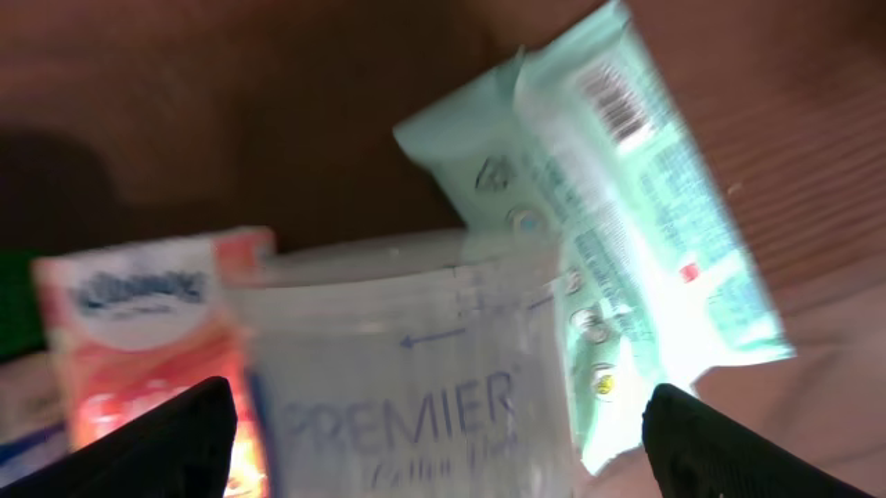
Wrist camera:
### Would nudging the barcode a little to the right in the camera's view make the gap between the barcode and the gripper smaller or larger?
Larger.

### To guard the packet at (136, 316) against a sideways collision with the barcode, on which side of the packet at (136, 316) should a bumper go, left or right?
Right.

### Compared with the packet at (136, 316), which side edge of the frame is the pale green soft pack farther from, right or left?
Left.

### If the image is covered over from the top downward, is the pale green soft pack hidden before the packet at (136, 316)?
Yes.

